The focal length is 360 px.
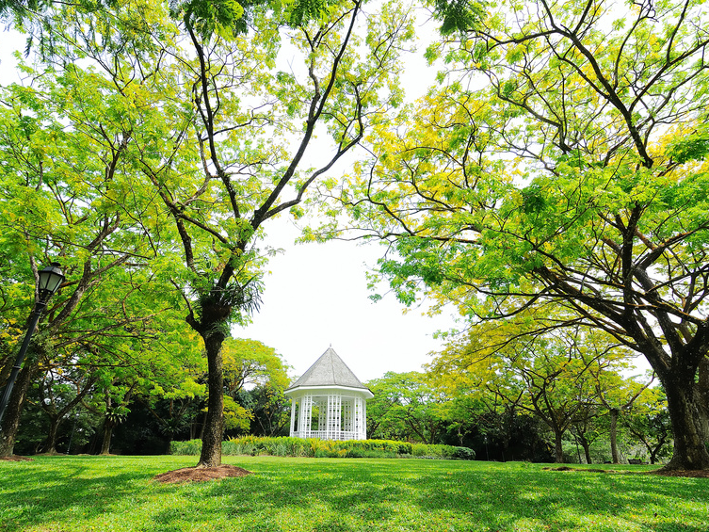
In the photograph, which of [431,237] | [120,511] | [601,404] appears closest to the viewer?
[120,511]

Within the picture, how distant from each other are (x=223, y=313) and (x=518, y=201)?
6134 millimetres

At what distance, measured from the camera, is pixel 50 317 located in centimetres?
1181

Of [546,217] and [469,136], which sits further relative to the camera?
[469,136]

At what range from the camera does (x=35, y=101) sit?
28.9ft

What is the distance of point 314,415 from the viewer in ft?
117

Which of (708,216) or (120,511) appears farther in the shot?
(708,216)

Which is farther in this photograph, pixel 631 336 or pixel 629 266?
pixel 631 336

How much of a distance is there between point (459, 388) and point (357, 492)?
1356 centimetres

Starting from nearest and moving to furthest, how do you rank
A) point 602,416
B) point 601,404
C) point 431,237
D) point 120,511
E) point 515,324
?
point 120,511 → point 431,237 → point 515,324 → point 601,404 → point 602,416

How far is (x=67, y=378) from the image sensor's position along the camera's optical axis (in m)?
15.4

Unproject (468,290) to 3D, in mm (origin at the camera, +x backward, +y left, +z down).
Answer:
(-10989, -3382, 729)

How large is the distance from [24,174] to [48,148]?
2.66 m

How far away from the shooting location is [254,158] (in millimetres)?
10167

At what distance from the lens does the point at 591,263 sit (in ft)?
30.0

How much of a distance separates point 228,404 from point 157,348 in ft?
35.4

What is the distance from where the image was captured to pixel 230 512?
14.5ft

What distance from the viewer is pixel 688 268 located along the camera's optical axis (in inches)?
371

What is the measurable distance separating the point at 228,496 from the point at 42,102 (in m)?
10.3

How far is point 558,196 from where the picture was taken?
6.00m

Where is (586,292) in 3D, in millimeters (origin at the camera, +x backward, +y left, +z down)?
(-9200, -5710, 651)

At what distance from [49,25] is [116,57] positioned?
3577 mm

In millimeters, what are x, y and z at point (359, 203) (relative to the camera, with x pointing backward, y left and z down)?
(-10338, -115, -1766)
